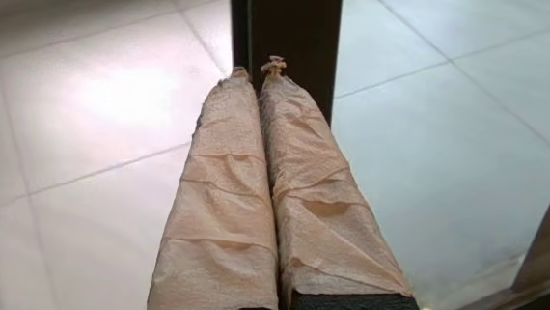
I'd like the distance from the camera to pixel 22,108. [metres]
1.51 m
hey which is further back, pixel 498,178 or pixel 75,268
Pixel 498,178
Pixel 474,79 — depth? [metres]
1.71 m
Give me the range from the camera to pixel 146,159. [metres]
1.44 m
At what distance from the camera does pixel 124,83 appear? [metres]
1.59 m
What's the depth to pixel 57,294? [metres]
1.20 m
